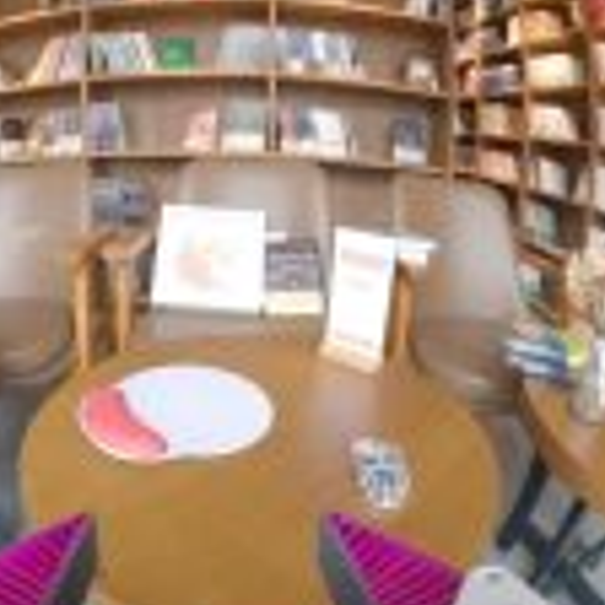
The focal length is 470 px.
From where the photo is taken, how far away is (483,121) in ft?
12.192

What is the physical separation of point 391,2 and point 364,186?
108.1 cm

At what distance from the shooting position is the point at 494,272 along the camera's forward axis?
1457mm

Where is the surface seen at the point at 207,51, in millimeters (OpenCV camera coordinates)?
(-434, -1332, 2207)

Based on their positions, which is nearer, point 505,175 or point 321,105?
point 321,105

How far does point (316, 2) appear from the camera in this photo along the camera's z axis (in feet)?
6.217

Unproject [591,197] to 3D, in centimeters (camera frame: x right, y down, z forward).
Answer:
(173.2, -63.4, 232.5)

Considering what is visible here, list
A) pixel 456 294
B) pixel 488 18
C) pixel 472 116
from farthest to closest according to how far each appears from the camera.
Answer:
pixel 472 116 → pixel 488 18 → pixel 456 294

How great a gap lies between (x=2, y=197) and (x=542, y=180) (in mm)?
3199

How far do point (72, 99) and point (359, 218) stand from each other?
1698mm

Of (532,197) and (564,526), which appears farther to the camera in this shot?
(532,197)

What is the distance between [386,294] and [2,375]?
0.834 m

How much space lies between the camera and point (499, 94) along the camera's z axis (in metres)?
3.353

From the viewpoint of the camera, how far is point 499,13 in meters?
2.975

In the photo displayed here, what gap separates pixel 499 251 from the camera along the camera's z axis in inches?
57.70

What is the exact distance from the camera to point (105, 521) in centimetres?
40.0

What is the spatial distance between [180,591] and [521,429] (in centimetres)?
173.8

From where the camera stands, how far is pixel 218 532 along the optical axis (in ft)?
1.362

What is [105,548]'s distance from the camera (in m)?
0.368

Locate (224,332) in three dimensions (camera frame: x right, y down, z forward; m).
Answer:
(-0.188, 0.071, 1.137)

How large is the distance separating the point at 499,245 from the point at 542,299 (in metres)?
1.967

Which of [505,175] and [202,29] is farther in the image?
[505,175]

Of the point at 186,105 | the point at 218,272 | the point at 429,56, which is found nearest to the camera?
the point at 218,272
